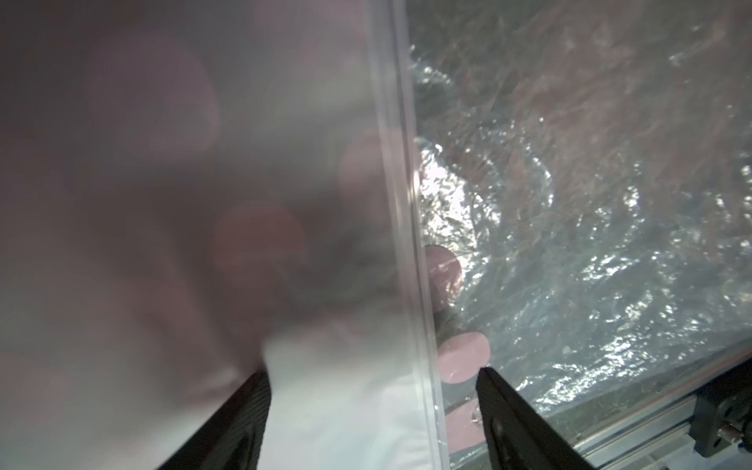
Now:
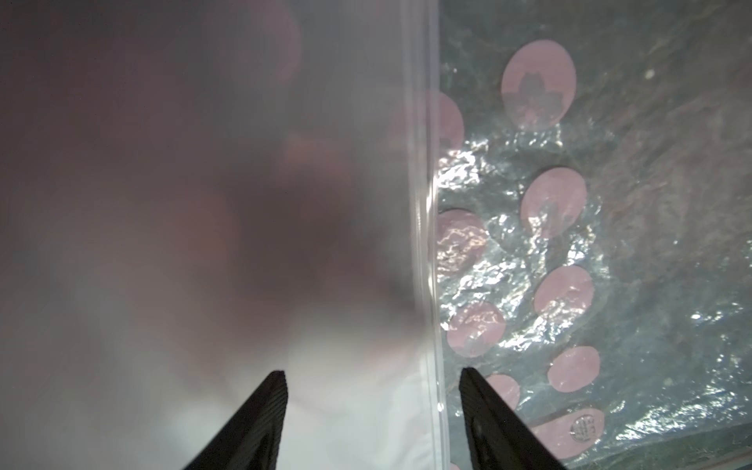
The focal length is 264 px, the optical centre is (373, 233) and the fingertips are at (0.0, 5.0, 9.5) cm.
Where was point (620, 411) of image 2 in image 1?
[525, 388]
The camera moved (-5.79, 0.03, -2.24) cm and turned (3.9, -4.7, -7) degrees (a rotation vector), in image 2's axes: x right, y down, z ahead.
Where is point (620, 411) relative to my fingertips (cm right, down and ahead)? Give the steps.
Match in image 1: (525, 388)
Lens distortion: small
With the camera's turn undone = (525, 388) rotated by (-3.9, 4.7, 7) degrees = (540, 443)
Parallax in x = 540 - 620 = -80 px
Pixels from centre = 540 - 373 = 167 px
Depth = (focal length * move right - pixels from centre * move ahead) / parallax = (264 * (-5.79) - 167 * (-2.24)) / (-80) = (-1528.56 - (-374.08)) / (-80) = -1154.48 / (-80) = 14.4 cm
Right of the camera ≈ 13.5 cm
Down from the camera ≈ 9.1 cm
From the fingertips = (right, down, depth) - fingertips = (13.5, 9.1, 14.4) - (0.0, 5.0, 9.5) = (13.5, 4.1, 4.9) cm
Is that point where the fingertips would close? no
